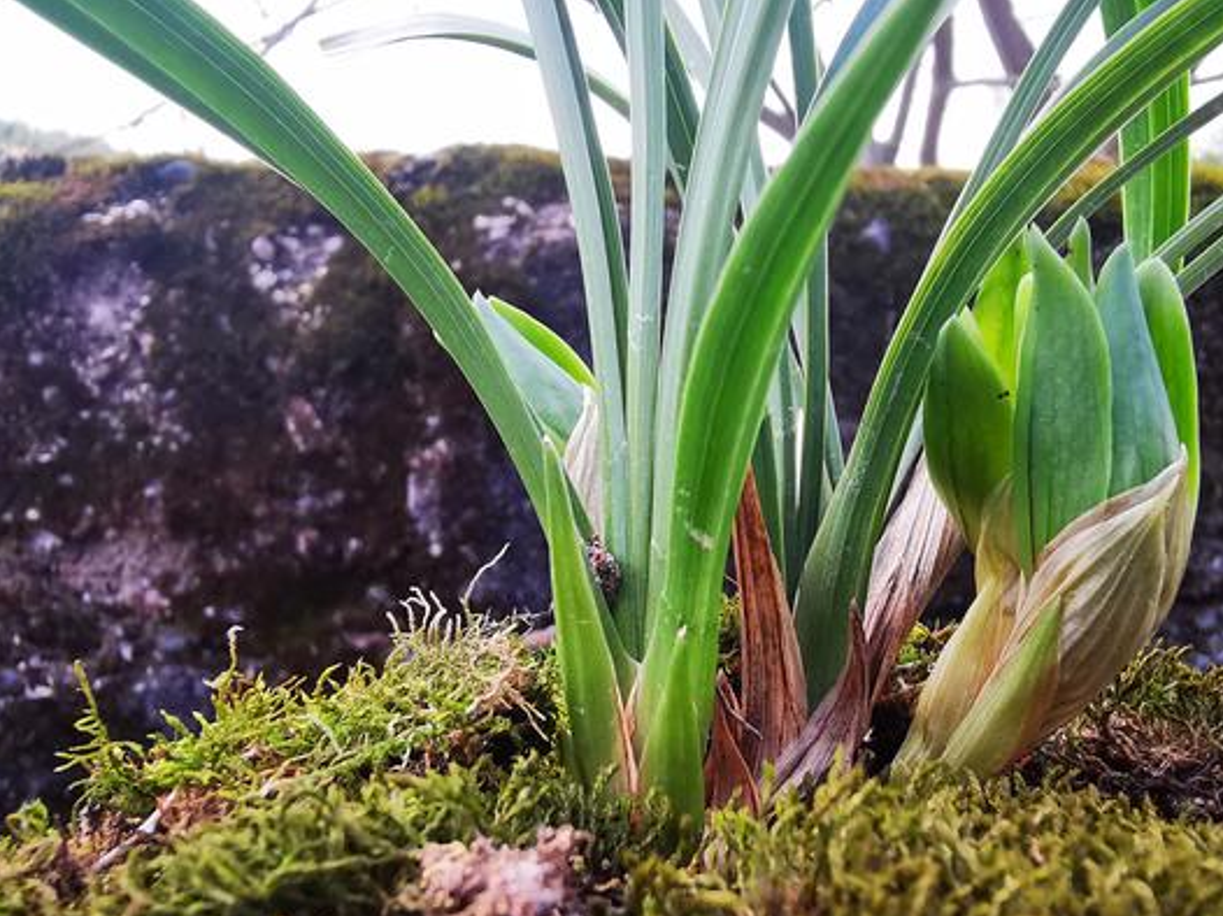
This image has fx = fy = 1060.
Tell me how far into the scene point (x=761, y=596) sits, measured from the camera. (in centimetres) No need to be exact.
17 centimetres.
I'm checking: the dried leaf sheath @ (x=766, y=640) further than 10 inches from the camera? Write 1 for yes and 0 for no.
0
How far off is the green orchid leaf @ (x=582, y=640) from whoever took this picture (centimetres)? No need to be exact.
16 centimetres.
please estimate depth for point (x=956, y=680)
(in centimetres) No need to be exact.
17 centimetres.
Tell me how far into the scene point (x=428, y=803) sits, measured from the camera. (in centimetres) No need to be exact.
14 centimetres.
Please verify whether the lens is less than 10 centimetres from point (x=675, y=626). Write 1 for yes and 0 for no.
0
